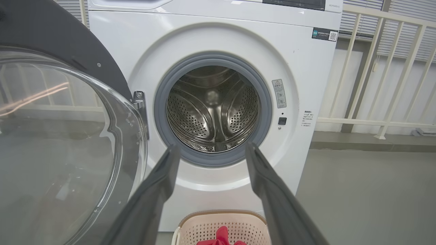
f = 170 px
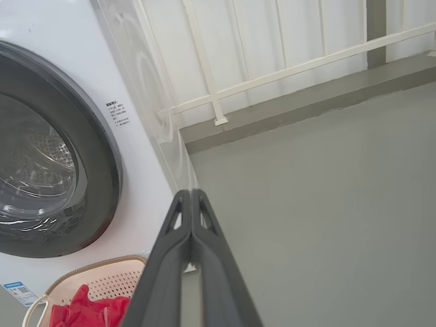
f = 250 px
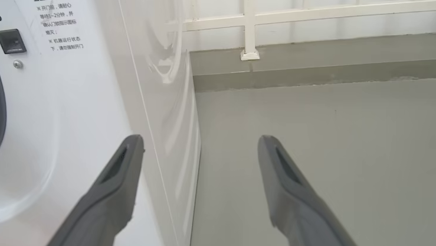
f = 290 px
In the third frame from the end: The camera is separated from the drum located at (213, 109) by 82 centimeters.
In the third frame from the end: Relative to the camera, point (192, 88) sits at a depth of 78 centimeters.
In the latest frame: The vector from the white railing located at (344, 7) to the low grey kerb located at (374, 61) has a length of 20 centimeters.
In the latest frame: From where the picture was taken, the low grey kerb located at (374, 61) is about 98 centimeters away.
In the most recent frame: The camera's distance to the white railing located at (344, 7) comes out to 97 centimeters.
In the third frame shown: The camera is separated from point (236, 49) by 110 centimeters.
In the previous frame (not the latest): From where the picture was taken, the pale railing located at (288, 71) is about 121 centimeters away.
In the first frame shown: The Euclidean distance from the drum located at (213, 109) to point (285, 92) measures 43 centimeters.
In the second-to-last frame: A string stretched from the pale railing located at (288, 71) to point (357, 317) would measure 103 centimeters.
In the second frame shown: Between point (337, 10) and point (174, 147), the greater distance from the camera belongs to point (337, 10).
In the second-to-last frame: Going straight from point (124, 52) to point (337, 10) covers 119 centimeters.
